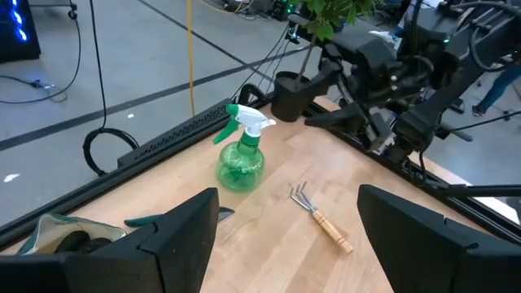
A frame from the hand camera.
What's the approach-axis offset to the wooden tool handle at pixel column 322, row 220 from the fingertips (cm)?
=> About 31.8 cm.
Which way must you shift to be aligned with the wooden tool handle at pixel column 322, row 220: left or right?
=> Right.
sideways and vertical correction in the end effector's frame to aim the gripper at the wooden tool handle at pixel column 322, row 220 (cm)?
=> 10.0 cm right and 23.6 cm down.
